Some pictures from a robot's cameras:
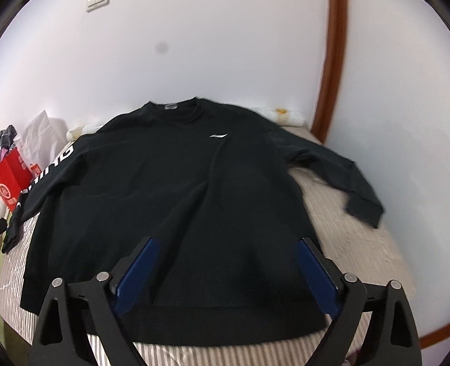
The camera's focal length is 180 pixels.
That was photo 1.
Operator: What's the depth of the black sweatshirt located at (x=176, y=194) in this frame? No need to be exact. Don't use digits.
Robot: Thirty-three centimetres
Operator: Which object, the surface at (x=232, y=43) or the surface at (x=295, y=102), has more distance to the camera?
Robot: The surface at (x=295, y=102)
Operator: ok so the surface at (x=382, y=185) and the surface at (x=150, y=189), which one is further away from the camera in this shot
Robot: The surface at (x=382, y=185)
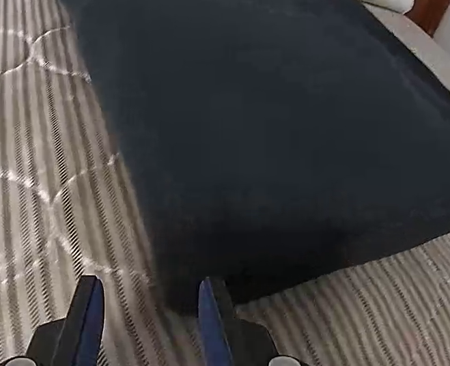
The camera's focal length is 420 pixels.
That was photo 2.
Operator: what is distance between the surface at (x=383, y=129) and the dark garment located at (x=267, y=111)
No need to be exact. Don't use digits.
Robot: Seven centimetres
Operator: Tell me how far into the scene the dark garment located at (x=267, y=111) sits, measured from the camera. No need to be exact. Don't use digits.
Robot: Twenty centimetres
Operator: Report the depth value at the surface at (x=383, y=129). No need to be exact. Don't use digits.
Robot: Twenty-two centimetres
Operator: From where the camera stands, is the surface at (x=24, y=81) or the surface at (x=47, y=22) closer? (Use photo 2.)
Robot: The surface at (x=24, y=81)
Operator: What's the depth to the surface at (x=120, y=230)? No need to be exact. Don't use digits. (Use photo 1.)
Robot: Twenty-seven centimetres
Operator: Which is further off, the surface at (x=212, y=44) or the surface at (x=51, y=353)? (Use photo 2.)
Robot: The surface at (x=212, y=44)
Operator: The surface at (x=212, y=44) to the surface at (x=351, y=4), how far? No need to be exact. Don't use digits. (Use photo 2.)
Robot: Eighteen centimetres
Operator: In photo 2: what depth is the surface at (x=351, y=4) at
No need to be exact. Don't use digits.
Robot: Thirty-three centimetres
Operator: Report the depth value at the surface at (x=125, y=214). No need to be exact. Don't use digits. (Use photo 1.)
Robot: Thirty centimetres
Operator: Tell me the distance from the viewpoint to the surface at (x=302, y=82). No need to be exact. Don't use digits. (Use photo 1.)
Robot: Fifty-eight centimetres
